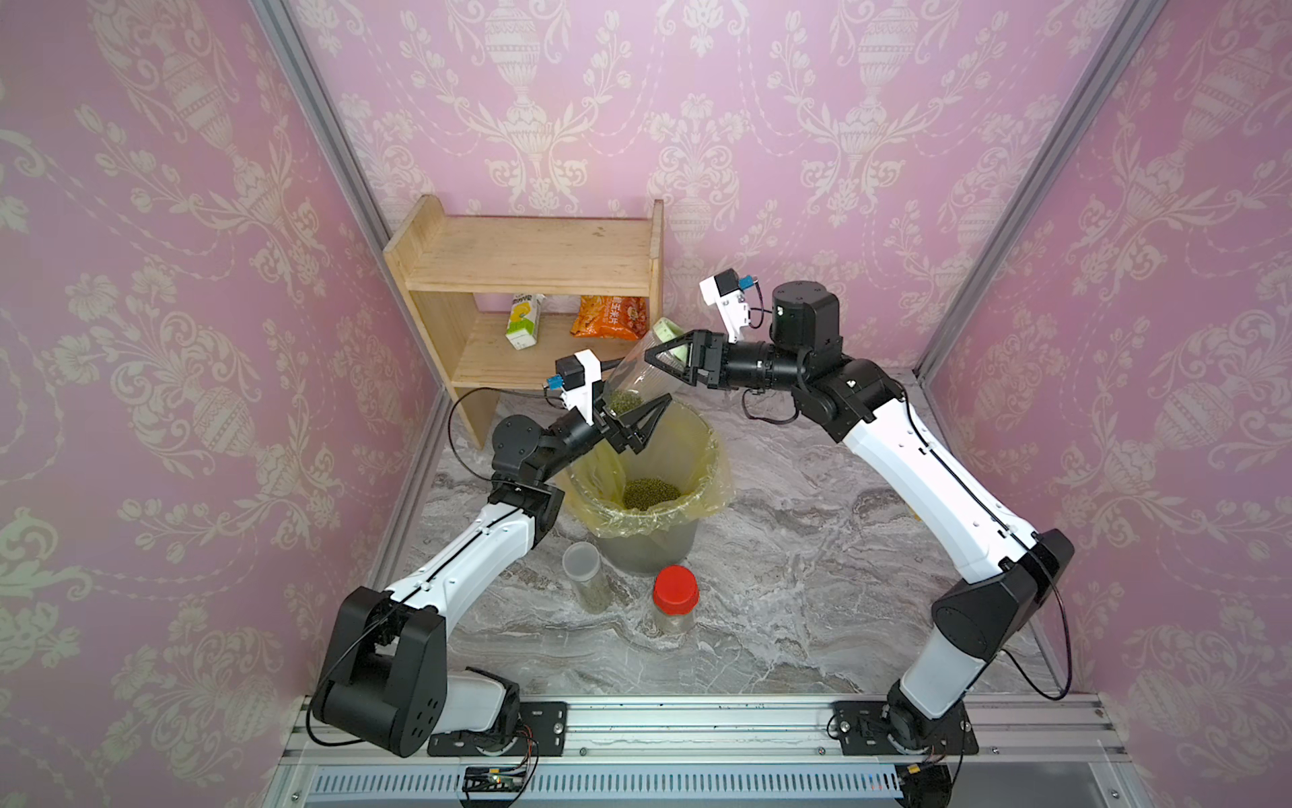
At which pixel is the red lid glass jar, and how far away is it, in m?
(676, 590), 0.761 m
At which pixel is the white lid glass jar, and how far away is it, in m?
(581, 561), 0.742 m
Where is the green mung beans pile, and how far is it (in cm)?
(638, 494), 97.2 cm
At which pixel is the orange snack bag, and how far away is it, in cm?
(595, 316), 97.2 cm
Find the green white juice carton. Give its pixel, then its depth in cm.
(525, 310), 97.1 cm
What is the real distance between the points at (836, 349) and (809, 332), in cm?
4.5
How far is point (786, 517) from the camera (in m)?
0.983
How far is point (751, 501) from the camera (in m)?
1.005
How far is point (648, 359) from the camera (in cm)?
62.1
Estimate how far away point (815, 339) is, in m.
0.521
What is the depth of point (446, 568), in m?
0.497
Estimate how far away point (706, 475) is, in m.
0.726
